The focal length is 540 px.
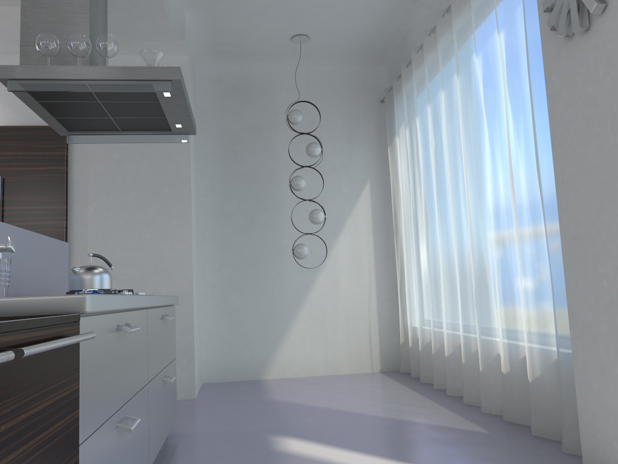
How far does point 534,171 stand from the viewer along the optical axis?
3.13 metres

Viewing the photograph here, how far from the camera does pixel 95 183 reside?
193 inches

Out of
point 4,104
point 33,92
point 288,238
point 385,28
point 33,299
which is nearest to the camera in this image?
point 33,299

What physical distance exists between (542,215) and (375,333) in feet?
10.3

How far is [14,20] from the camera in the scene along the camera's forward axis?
4682 millimetres

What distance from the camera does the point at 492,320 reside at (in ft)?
12.1

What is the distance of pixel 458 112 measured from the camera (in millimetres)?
4174

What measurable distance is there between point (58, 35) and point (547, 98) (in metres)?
2.71

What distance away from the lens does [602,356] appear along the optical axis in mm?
2421

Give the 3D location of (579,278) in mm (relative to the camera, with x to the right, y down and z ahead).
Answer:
(1300, 225, 2570)

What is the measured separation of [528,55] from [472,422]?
231cm

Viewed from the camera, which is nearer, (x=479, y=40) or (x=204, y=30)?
(x=479, y=40)

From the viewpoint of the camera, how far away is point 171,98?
3071 millimetres

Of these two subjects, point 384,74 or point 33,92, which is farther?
point 384,74

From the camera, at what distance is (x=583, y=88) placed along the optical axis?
8.19ft

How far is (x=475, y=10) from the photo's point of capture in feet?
12.1

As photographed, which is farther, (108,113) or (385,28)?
(385,28)

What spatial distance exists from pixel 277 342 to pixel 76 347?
4388mm

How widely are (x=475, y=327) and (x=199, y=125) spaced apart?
368 cm

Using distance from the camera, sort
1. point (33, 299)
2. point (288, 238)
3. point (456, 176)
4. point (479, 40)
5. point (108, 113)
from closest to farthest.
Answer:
point (33, 299) → point (108, 113) → point (479, 40) → point (456, 176) → point (288, 238)

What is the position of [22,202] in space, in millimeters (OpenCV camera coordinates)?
(-2541, -264, 4738)

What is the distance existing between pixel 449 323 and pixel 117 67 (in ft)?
10.2

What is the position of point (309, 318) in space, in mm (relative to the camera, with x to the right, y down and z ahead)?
(10, 946, 5846)
